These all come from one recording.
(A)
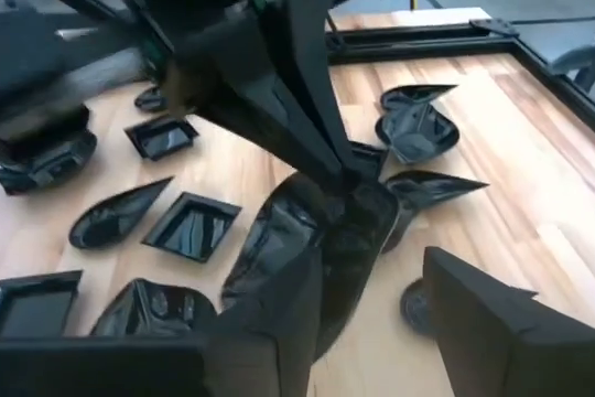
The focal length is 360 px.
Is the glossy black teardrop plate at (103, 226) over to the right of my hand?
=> Nope
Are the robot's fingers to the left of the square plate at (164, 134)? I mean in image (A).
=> Nope
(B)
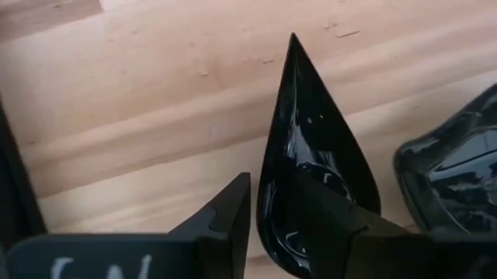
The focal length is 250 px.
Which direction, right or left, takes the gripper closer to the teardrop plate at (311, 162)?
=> Right
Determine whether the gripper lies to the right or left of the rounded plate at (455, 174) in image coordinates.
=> Left
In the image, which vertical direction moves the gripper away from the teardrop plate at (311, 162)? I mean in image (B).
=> Down
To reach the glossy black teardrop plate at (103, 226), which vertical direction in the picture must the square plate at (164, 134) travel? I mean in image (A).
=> Down
